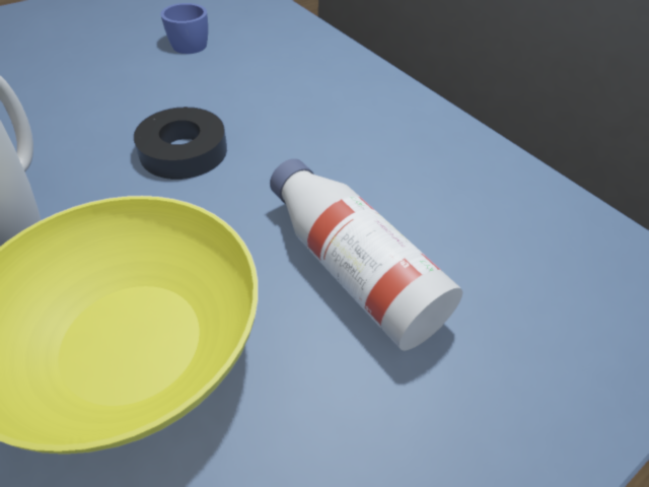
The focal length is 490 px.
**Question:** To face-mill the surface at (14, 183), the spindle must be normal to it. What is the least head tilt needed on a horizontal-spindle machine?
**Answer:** approximately 3 deg

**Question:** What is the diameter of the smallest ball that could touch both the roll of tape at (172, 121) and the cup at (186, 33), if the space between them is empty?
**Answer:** approximately 5 inches

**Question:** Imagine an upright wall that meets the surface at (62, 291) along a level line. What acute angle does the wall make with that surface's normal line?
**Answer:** approximately 38 deg

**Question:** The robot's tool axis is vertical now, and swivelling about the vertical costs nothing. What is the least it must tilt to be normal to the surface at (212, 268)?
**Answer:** approximately 45 deg

